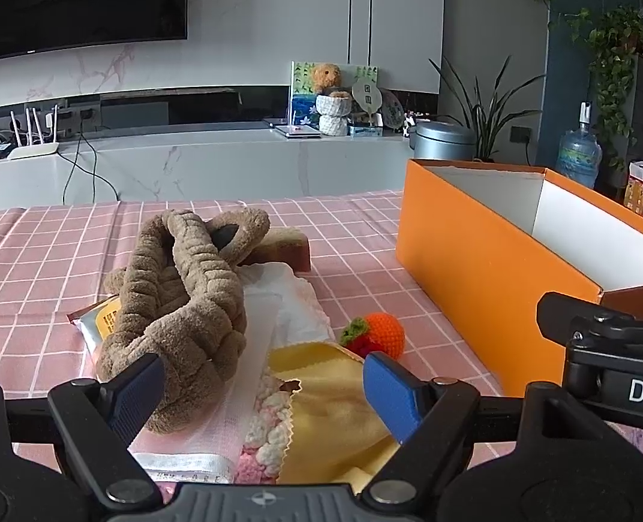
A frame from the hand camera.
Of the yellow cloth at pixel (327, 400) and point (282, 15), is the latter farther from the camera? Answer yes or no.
Yes.

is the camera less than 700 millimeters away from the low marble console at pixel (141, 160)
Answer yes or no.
No.

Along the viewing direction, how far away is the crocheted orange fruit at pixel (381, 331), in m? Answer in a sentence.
From the viewpoint of this photo, the crocheted orange fruit at pixel (381, 331) is 0.325 meters away.

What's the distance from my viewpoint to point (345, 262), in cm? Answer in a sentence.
Relative to the camera, point (345, 262) sits at a depth of 50.7 centimeters.

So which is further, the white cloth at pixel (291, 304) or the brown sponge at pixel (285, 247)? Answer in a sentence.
Between the white cloth at pixel (291, 304) and the brown sponge at pixel (285, 247), the object deeper in the scene is the brown sponge.

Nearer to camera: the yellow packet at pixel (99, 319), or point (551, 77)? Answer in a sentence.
Of the yellow packet at pixel (99, 319) and point (551, 77), the lower depth value goes to the yellow packet at pixel (99, 319).

